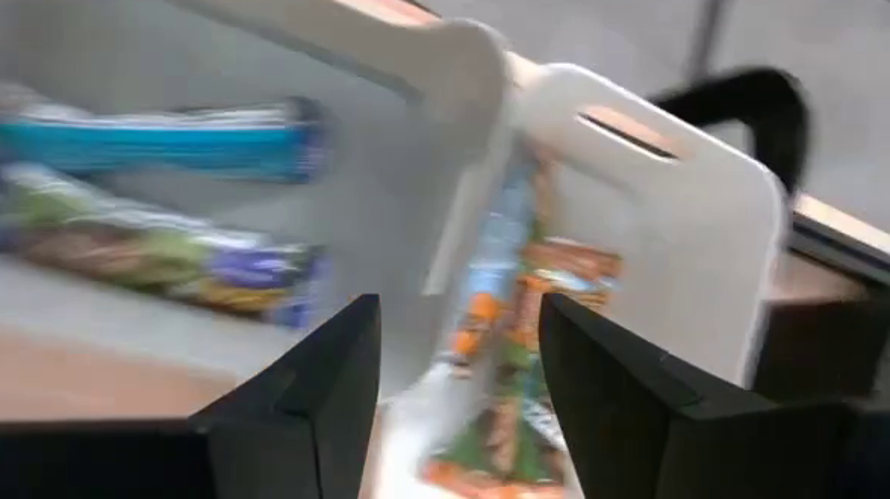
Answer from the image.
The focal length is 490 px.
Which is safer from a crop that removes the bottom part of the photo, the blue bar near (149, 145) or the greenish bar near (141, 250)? the blue bar
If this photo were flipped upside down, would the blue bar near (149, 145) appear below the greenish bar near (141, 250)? yes
